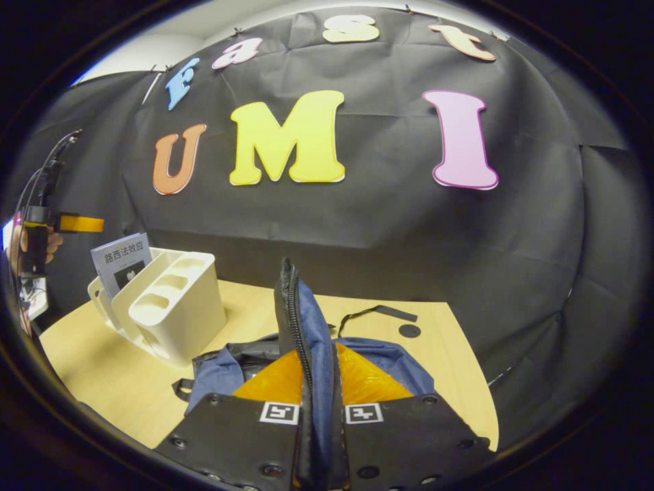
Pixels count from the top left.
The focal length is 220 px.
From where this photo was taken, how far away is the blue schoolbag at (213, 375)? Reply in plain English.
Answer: Maybe 11.1 inches.
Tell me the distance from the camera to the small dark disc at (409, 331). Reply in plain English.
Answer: I'd estimate 18.5 inches.
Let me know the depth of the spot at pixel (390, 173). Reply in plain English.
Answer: It's about 19.0 inches away.
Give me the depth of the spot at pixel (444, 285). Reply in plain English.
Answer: About 21.5 inches.
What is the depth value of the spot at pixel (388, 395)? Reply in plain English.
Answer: Somewhere near 3.0 inches.
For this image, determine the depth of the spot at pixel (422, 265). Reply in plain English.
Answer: The spot at pixel (422, 265) sits about 21.1 inches away.
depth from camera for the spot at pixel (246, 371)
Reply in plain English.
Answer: I'd estimate 12.2 inches.
